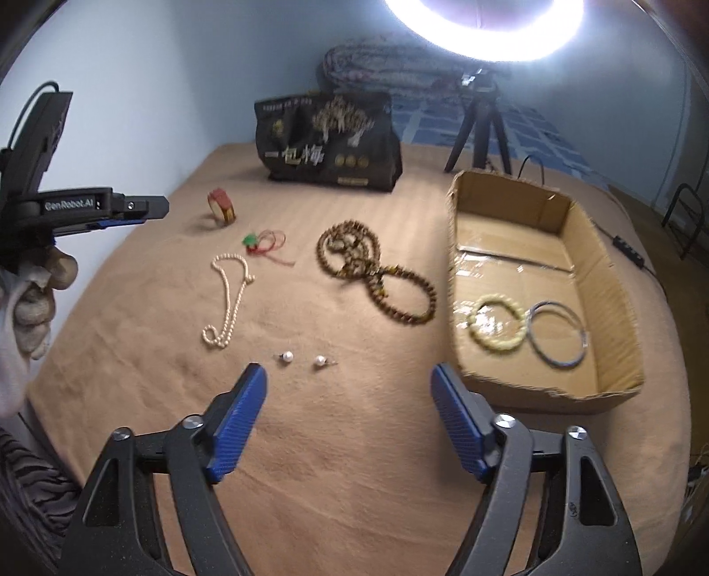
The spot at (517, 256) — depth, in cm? 26.3 cm.
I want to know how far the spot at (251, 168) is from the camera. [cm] 49.5 cm.
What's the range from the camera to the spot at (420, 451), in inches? 6.5 in.
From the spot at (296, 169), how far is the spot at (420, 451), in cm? 41.6 cm.
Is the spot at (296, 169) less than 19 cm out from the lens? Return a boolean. False
